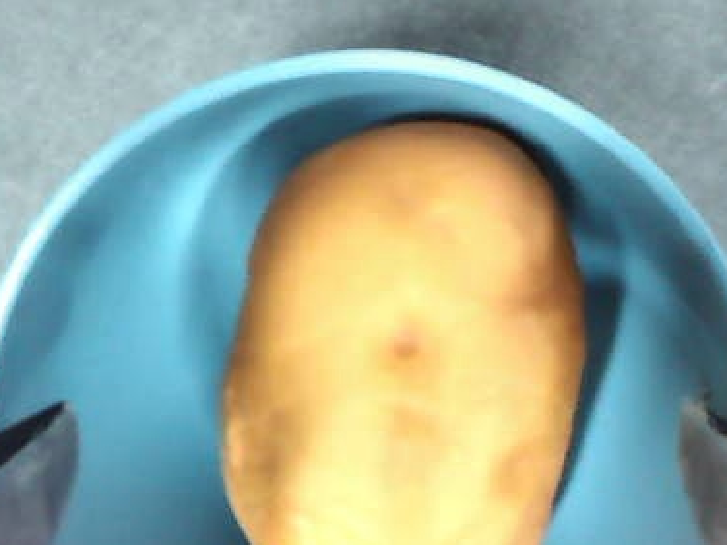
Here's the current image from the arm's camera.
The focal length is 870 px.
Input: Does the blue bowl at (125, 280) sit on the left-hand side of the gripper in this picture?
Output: Yes.
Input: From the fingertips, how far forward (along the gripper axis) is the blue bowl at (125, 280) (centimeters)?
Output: The blue bowl at (125, 280) is 2.7 cm ahead.
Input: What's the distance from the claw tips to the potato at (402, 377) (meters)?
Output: About 0.011 m from the potato at (402, 377).
